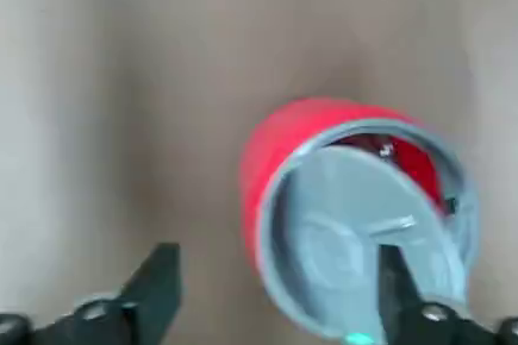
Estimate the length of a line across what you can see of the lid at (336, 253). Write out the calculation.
Actual span ≈ 12.8 cm
Edges: (271, 292), (427, 202)
Span in pixels = √((427 - 271)² + (292 - 202)²) = 180 px
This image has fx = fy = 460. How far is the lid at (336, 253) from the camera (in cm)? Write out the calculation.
Distance = focal length × actual span / span in pixels = 460 × 12.8 / 180 = 32.7 cm
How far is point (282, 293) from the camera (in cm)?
32.4
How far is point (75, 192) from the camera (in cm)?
49.2
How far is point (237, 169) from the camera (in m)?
0.52
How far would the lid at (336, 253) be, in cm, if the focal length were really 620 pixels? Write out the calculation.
Distance = focal length × actual span / span in pixels = 620 × 12.8 / 180 = 44.1 cm
